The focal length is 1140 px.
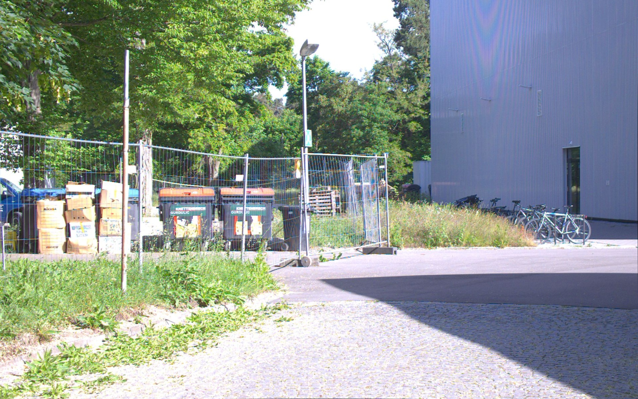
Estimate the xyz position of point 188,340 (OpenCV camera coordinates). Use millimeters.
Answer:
(-1258, 1418, 11173)

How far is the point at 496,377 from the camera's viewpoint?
29.3 feet

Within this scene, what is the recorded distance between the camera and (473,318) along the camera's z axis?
1276cm

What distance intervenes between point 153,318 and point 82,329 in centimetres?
134

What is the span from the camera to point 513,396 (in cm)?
806

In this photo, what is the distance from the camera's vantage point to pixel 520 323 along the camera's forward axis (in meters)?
12.3

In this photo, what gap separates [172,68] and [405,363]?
17.3 m

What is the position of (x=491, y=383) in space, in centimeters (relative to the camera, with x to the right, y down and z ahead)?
(133, 142, 865)

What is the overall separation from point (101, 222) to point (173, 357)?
15343 millimetres

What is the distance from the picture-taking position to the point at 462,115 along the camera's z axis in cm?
7060

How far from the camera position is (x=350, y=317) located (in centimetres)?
1293

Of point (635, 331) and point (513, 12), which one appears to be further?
point (513, 12)

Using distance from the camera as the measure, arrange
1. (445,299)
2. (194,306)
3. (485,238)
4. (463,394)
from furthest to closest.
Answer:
(485,238) → (445,299) → (194,306) → (463,394)

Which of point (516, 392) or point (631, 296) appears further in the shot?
point (631, 296)

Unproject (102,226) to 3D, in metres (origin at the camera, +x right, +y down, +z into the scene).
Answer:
(-4.68, 0.68, 24.82)

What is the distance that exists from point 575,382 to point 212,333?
432 centimetres

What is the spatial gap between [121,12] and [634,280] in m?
13.7

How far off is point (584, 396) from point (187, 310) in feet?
20.1

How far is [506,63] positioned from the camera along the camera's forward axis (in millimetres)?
59583

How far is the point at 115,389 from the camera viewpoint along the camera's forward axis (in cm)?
849

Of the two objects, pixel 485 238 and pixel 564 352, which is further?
pixel 485 238

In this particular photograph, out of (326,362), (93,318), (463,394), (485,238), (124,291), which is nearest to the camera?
(463,394)

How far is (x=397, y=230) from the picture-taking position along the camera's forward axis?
27214mm
